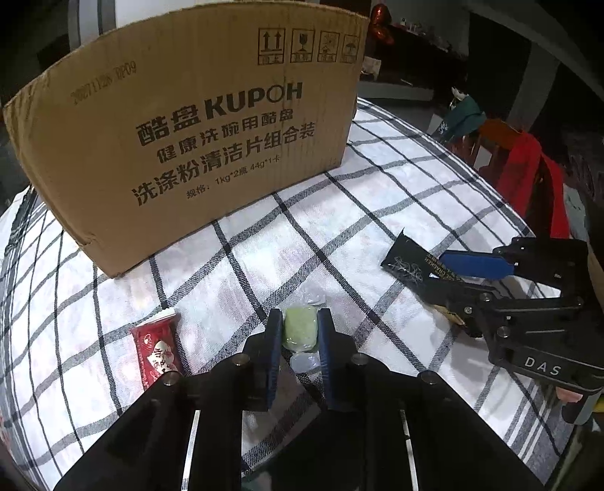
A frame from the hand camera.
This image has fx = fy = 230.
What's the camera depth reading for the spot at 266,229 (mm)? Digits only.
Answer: 173
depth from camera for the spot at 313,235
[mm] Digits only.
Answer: 172
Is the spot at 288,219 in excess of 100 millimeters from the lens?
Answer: Yes
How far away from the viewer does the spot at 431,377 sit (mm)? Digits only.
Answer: 64
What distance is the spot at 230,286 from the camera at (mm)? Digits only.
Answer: 145
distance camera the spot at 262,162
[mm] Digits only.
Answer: 157
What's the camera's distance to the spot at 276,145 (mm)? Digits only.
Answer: 151
